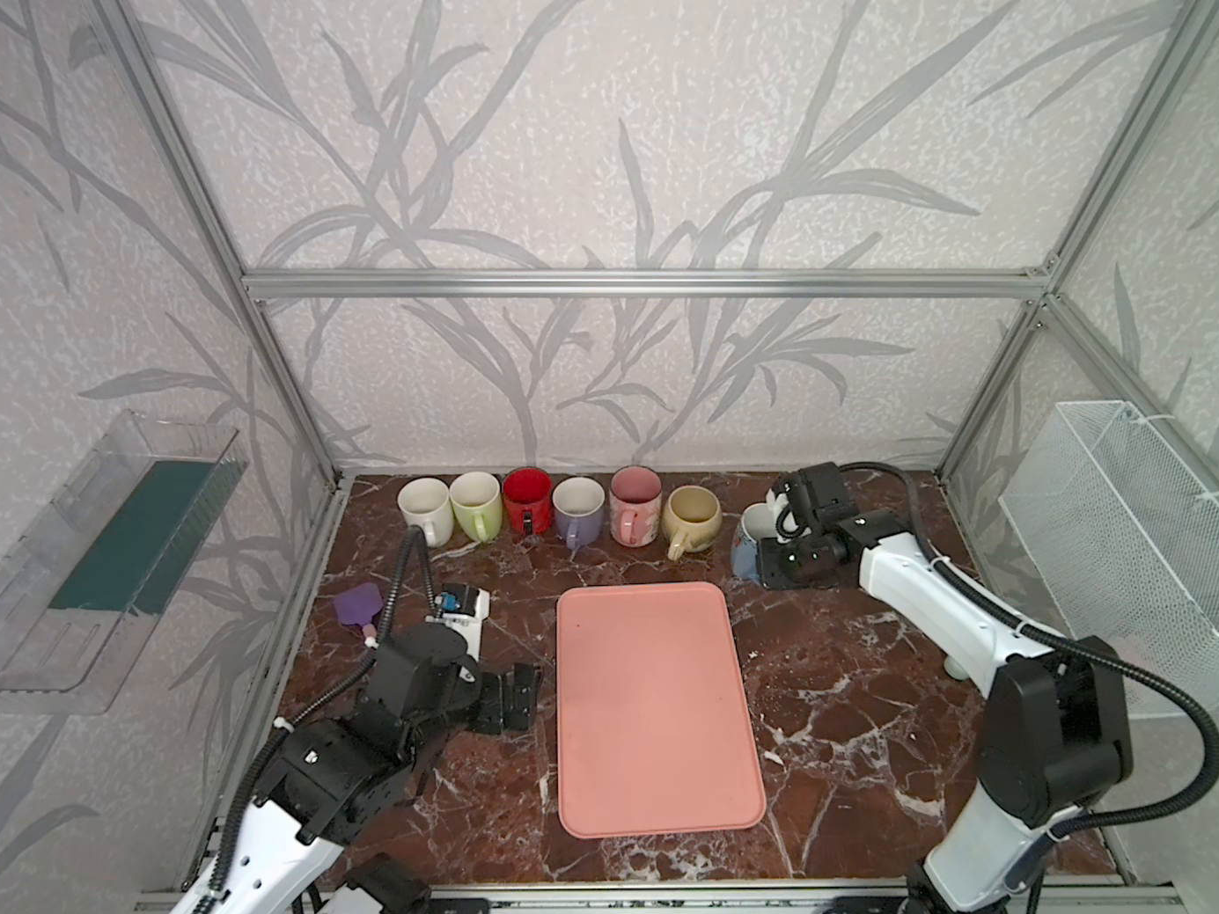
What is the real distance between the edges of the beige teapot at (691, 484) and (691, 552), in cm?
11.5
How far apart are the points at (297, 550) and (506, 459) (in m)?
0.413
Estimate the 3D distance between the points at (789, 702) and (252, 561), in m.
0.861
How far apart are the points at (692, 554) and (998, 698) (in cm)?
65.0
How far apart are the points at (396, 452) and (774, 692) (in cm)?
81.4
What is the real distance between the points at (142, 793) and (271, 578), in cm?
38.9
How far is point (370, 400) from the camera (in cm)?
115.2
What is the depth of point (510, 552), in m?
1.126
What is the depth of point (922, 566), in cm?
59.3
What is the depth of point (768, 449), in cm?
124.4
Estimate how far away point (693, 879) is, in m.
0.795
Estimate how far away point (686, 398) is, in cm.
116.6
